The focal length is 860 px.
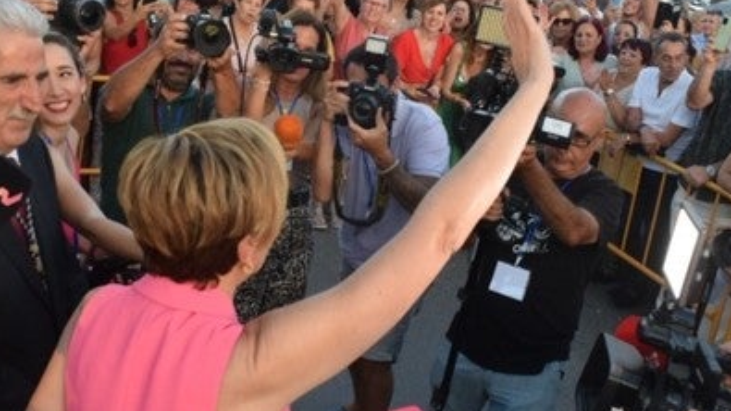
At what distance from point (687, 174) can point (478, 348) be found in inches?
118

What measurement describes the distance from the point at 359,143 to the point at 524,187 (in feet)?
1.93

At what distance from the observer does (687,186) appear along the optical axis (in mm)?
5653

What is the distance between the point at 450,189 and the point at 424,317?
4.15 meters

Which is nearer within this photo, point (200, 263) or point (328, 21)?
point (200, 263)

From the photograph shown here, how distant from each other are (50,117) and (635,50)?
5.24 meters

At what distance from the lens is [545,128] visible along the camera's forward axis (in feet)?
9.17

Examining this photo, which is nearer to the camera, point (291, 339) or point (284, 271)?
point (291, 339)

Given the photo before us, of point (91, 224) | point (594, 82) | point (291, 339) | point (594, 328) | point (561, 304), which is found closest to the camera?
point (291, 339)

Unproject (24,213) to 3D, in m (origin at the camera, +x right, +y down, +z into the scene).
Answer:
(-0.87, 0.02, 2.18)

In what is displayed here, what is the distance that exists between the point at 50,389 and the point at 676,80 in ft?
18.2

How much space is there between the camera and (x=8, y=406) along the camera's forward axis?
2.06 metres

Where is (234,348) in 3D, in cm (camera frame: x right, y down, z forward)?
(-23, 25, 147)

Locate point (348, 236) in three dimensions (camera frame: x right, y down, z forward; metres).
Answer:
(-0.07, 0.13, 3.79)

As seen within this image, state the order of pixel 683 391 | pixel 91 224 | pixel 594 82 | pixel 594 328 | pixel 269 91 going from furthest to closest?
1. pixel 594 82
2. pixel 594 328
3. pixel 269 91
4. pixel 91 224
5. pixel 683 391

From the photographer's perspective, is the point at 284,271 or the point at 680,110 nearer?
the point at 284,271

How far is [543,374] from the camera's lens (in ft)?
10.2

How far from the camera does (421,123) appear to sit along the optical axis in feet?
11.7

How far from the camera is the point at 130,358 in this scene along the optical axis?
4.93 feet

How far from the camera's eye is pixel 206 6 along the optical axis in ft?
16.5

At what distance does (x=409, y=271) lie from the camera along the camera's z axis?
56.8 inches

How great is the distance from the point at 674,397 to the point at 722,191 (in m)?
3.67

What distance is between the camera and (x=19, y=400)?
2074 mm
